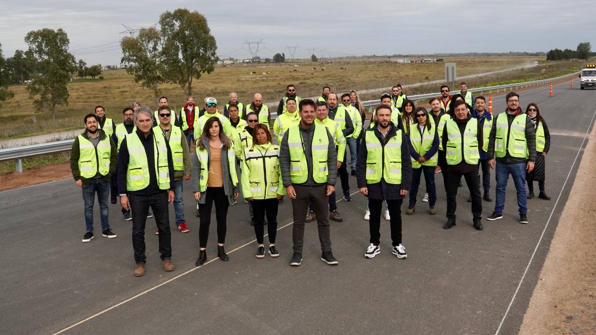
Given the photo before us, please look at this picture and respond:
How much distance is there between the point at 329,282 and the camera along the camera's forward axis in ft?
18.2

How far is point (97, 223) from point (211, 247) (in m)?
2.71

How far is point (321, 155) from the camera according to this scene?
234 inches

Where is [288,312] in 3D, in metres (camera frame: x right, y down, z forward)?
(-0.10, 1.53, 4.84)

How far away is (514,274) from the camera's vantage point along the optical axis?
5.61 meters

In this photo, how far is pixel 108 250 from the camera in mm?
6926

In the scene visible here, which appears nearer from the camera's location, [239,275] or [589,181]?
[239,275]

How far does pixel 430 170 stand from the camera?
26.8ft

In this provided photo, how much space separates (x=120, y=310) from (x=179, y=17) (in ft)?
109

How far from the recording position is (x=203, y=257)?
627 cm

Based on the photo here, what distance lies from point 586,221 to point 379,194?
3946 mm

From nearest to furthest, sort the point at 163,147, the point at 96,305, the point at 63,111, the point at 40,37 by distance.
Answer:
the point at 96,305
the point at 163,147
the point at 40,37
the point at 63,111

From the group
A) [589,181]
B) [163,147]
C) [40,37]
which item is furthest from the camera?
[40,37]

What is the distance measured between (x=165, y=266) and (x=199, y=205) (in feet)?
3.02

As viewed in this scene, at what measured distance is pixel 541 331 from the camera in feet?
14.4

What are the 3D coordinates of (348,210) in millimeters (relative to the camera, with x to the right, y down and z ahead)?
(941, 809, 8664)

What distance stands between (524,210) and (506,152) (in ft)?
3.19

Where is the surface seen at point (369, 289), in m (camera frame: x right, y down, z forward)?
(0.83, 1.41, 5.32)

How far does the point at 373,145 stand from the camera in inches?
245

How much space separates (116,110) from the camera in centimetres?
3962

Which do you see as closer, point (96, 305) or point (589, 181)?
point (96, 305)

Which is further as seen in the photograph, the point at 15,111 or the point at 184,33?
the point at 15,111

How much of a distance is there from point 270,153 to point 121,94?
5599 centimetres
